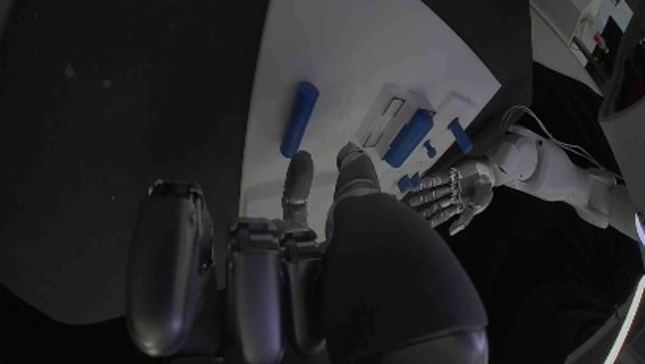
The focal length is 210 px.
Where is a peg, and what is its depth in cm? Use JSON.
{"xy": [299, 117], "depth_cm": 13.1}
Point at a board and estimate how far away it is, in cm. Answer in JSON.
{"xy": [339, 8], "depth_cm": 9.9}
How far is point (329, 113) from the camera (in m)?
0.161
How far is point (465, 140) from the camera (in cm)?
24.8
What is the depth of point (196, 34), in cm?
8.0
